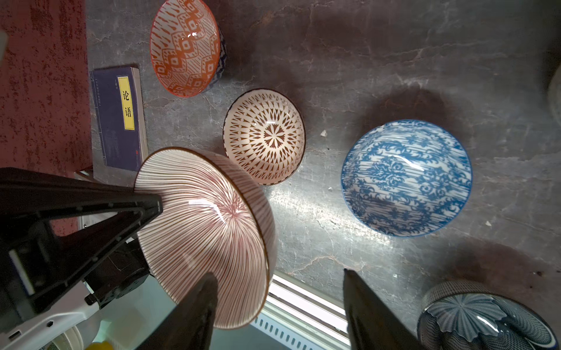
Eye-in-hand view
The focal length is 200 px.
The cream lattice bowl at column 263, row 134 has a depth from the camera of 28.9 centimetres.
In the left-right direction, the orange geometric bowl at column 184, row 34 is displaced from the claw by 14.1 centimetres to the left.
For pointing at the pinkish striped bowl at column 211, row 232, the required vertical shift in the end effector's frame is down.
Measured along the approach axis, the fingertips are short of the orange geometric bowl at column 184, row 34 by 28.4 centimetres.
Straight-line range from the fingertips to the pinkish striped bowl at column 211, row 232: 9.6 centimetres.
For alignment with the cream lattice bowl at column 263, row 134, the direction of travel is left.
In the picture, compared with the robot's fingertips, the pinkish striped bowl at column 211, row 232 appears higher.
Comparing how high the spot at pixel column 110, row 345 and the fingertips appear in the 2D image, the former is lower.
